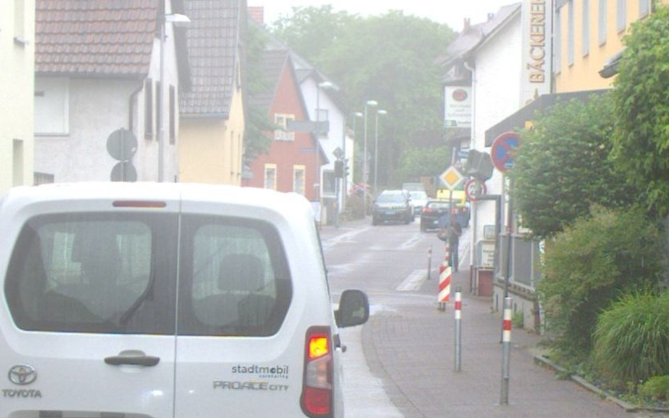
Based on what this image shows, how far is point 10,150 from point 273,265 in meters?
29.1

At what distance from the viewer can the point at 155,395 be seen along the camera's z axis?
11.9m

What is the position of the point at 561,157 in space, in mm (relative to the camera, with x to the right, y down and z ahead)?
(3015, -684, 37247)

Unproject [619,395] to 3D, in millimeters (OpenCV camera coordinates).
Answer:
(2682, 1748, 26274)

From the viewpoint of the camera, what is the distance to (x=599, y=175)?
3677 cm

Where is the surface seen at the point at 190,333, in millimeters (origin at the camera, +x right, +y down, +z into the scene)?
(-621, 536, 11956)

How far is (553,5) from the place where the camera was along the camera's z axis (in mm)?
57705

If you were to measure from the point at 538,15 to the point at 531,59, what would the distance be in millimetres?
1118

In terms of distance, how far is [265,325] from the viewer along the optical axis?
11962 millimetres

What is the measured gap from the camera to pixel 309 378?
12.0 metres

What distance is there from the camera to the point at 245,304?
12.0 metres

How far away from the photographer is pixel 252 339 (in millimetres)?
11940

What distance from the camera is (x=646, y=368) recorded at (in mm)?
27469

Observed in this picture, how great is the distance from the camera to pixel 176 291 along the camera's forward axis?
12.0m
